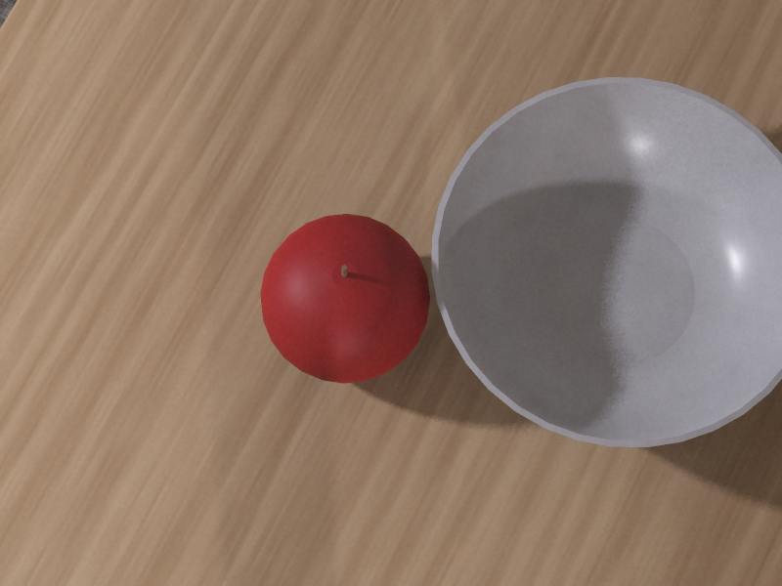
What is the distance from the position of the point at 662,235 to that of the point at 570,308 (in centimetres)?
5.8

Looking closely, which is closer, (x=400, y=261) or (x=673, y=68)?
(x=400, y=261)

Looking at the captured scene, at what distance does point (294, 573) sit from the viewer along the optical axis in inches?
46.40

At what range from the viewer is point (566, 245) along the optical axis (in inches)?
48.19

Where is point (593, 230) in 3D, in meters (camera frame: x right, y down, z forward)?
(0.097, -0.030, 1.226)

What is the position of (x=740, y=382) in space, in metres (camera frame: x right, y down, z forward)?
(0.161, 0.041, 1.177)

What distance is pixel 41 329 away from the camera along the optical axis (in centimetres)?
121.3

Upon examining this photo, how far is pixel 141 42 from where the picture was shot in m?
1.259

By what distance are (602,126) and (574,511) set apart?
0.183m

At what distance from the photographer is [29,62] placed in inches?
49.41

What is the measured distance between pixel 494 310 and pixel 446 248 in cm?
4.2

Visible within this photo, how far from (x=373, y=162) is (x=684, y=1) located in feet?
0.578

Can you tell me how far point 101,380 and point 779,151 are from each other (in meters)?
0.335

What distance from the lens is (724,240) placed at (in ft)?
3.995

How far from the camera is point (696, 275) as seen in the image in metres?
1.220

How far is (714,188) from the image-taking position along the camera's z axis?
121.7cm

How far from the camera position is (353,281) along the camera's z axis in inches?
45.12

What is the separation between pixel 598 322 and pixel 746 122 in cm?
11.7

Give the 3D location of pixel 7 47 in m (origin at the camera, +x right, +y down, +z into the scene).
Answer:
(-0.188, -0.121, 1.257)
